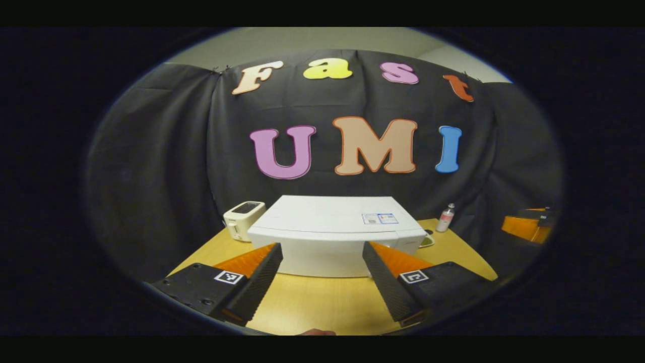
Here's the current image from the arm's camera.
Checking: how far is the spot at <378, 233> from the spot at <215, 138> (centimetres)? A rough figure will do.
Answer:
Approx. 86 cm
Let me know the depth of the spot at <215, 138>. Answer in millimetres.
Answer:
Approx. 673 mm
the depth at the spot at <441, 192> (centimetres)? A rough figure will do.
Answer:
Approx. 63 cm
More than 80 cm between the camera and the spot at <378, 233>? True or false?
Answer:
False
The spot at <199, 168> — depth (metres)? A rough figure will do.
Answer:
Approx. 0.66 m
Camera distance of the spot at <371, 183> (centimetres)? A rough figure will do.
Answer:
Approx. 65 cm
